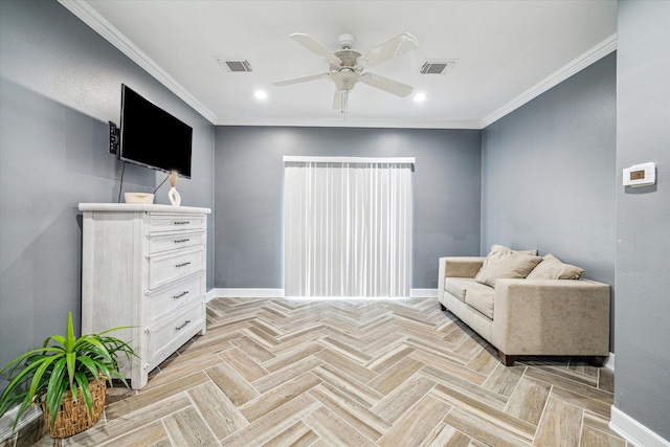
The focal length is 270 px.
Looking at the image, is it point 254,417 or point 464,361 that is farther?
point 464,361

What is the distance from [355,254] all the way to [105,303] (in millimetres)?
2857

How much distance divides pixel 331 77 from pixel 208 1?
0.94 meters

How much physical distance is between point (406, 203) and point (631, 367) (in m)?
2.82

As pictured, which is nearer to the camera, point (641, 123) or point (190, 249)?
point (641, 123)

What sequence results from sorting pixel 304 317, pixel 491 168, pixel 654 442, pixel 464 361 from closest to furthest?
pixel 654 442, pixel 464 361, pixel 304 317, pixel 491 168

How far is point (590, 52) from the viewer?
7.36ft

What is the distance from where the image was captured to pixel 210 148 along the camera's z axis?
12.6 ft

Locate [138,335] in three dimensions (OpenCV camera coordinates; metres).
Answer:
(-1.32, 0.75, 1.79)

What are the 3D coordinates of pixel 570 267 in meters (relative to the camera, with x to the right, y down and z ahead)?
(2.01, 0.38, 2.28)

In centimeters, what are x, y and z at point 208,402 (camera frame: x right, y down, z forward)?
(-80, 114, 169)

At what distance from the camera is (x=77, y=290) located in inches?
71.2

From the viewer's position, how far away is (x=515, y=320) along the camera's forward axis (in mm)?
2123

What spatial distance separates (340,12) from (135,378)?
285cm

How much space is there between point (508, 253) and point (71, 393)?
3.69 meters

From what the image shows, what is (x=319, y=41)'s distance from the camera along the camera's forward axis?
217cm

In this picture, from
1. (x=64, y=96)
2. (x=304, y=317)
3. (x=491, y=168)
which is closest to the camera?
(x=64, y=96)

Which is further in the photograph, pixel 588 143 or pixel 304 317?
pixel 304 317

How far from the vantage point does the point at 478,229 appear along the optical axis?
4.02 meters

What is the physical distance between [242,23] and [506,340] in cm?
318

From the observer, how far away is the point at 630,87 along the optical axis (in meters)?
1.42

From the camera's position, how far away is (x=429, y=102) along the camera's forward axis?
3295mm

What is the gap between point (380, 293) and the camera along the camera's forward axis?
12.9 feet
